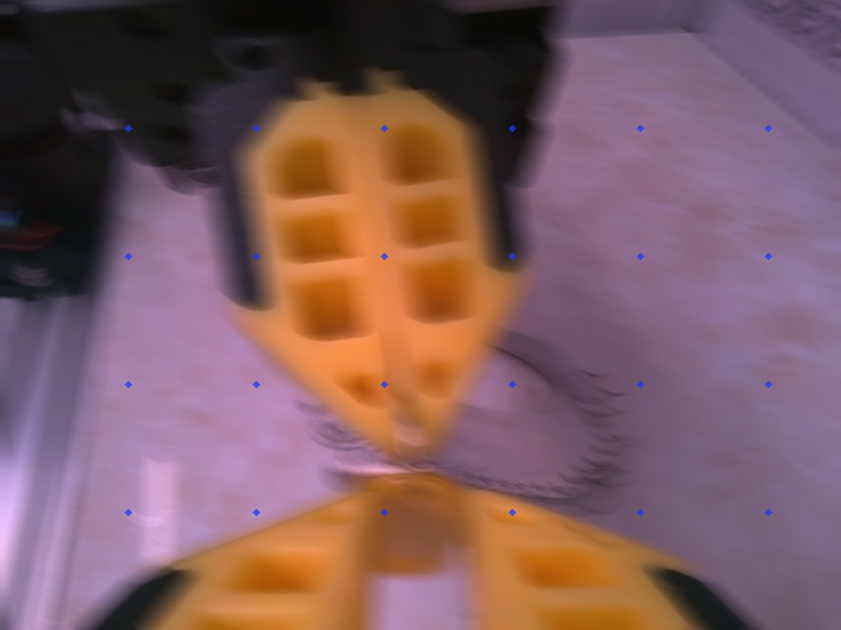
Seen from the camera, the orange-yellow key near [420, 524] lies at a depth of 4 in.
